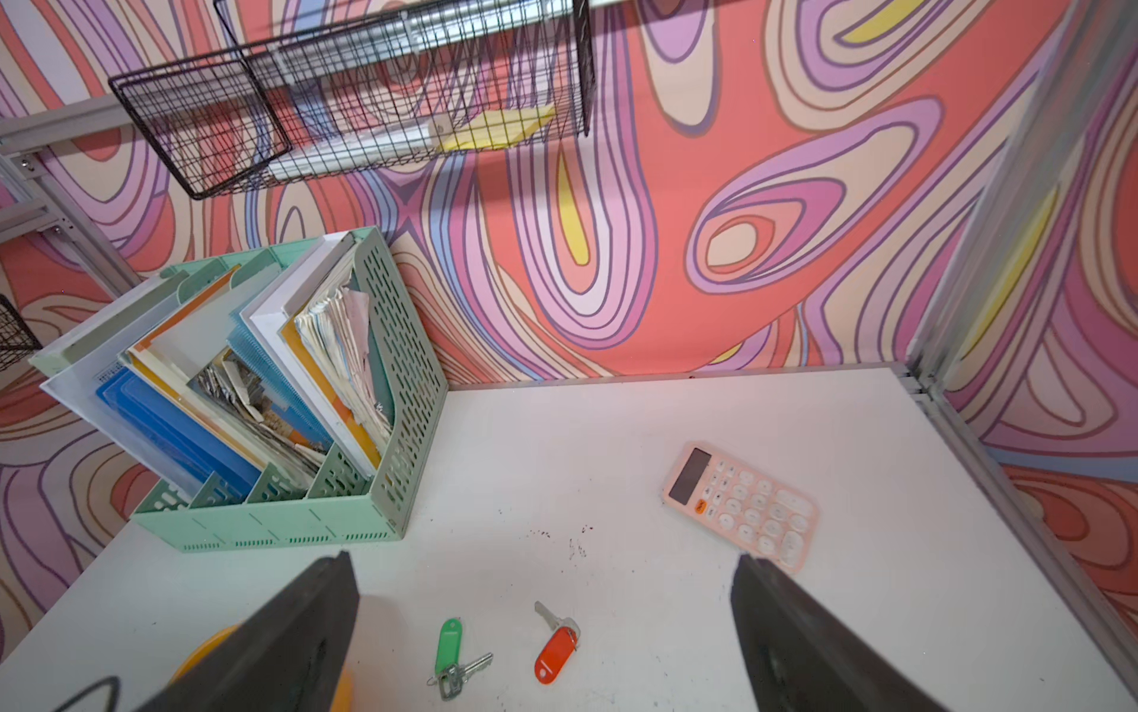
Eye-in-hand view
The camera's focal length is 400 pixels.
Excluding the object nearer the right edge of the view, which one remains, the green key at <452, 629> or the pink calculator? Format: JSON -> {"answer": "the green key"}
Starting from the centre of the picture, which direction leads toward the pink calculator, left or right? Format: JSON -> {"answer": "right"}
